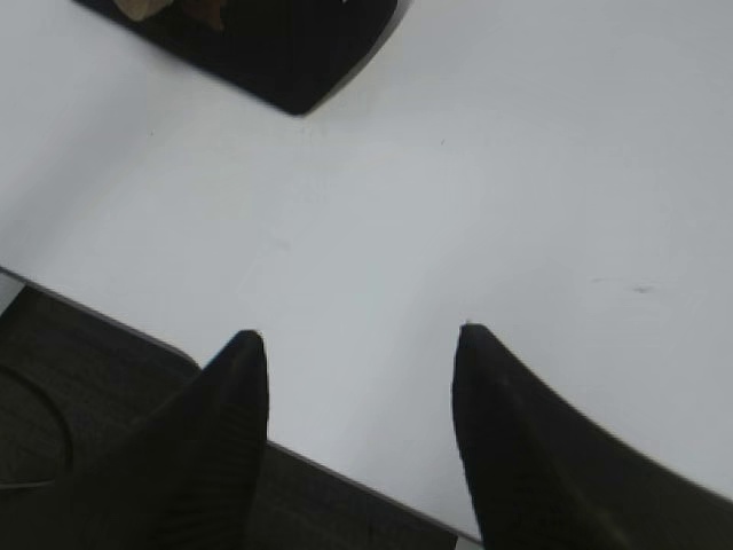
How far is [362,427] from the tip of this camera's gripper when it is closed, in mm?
199

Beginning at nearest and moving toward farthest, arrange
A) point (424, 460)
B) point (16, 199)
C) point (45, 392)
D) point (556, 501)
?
point (556, 501) → point (424, 460) → point (16, 199) → point (45, 392)

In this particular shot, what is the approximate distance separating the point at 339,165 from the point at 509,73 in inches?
6.02

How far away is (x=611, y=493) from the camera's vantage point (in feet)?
0.214

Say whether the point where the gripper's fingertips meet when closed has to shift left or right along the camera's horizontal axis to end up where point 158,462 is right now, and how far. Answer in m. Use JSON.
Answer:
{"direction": "left", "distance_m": 0.025}

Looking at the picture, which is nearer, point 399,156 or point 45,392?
point 399,156

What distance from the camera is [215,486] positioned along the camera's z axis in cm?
8.0

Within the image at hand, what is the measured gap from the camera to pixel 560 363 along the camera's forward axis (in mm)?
327

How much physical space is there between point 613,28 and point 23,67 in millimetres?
455

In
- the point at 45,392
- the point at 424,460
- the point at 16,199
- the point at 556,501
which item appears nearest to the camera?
the point at 556,501

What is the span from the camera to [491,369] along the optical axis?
0.321 feet

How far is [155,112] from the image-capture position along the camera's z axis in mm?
406

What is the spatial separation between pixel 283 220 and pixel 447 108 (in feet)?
0.488

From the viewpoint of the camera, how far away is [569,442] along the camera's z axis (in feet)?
0.254

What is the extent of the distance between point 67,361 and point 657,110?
1.050m

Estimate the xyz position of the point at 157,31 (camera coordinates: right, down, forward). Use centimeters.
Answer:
(-15.9, -16.7, 42.5)

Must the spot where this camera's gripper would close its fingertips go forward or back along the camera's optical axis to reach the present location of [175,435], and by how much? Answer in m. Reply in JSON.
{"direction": "back", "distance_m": 0.043}

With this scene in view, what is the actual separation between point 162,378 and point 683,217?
0.926 metres

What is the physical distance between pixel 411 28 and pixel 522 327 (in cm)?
25.6

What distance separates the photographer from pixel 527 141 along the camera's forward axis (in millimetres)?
401

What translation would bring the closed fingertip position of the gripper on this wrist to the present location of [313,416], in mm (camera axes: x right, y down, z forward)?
(-30, 64, 189)

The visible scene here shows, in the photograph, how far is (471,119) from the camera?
408 mm

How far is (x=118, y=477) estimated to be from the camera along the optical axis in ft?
0.223

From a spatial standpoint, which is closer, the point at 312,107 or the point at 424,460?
the point at 424,460

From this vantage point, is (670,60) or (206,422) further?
(670,60)

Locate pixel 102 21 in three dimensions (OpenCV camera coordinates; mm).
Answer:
(-209, -183, 445)

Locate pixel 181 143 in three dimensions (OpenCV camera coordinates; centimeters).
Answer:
(-13.1, -7.7, 39.4)
